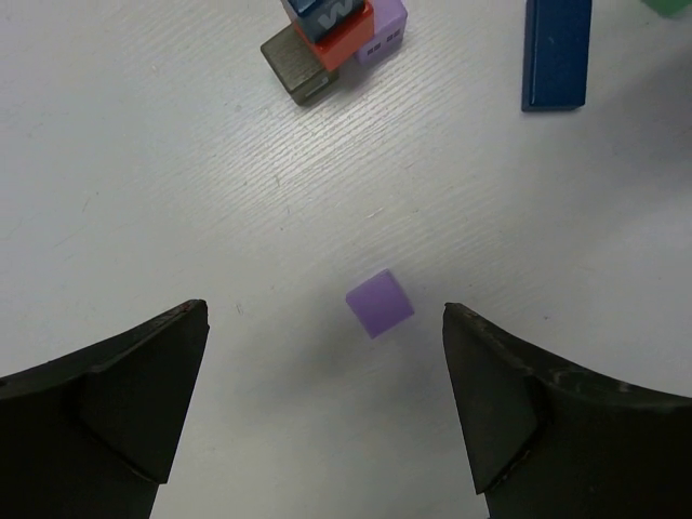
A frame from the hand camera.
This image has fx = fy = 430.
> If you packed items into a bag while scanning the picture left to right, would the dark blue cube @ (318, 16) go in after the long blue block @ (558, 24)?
no
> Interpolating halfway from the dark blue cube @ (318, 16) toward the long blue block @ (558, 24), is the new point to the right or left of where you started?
right
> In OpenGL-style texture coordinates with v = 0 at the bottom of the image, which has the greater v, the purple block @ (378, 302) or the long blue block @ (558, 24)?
the long blue block
